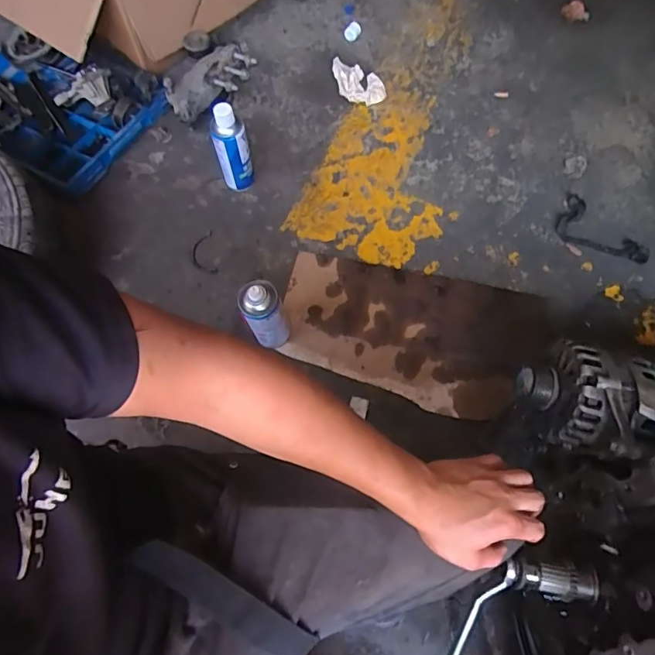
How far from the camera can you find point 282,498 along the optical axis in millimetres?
469

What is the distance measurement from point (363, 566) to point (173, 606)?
0.568 ft

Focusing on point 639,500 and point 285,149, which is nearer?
point 639,500

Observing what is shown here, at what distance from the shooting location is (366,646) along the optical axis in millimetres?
697

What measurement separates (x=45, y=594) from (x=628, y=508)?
53.0 cm

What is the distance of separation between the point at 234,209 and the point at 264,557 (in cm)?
74.8

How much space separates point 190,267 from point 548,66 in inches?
38.71

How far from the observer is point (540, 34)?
1186 millimetres

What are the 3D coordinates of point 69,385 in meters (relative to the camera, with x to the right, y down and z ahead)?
(-0.148, 0.032, 0.268)

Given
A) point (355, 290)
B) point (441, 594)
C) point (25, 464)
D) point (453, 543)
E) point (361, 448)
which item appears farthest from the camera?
point (355, 290)

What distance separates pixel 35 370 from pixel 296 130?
0.96 metres

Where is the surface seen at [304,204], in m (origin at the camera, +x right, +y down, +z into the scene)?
(-0.050, -0.267, 0.998)

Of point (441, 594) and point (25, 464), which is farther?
point (441, 594)

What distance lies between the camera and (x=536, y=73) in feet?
3.66

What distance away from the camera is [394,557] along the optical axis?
47.2cm

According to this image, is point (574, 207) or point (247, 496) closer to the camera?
point (247, 496)

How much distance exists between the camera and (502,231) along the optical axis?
3.183 feet

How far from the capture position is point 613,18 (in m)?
1.18

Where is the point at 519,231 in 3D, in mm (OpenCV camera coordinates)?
(399, -203, 972)

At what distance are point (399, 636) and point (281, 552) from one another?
14.63 inches

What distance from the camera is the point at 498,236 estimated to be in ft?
3.17

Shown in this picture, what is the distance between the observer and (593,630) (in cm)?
52.0

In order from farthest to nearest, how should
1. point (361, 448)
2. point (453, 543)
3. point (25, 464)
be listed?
point (453, 543) > point (361, 448) > point (25, 464)
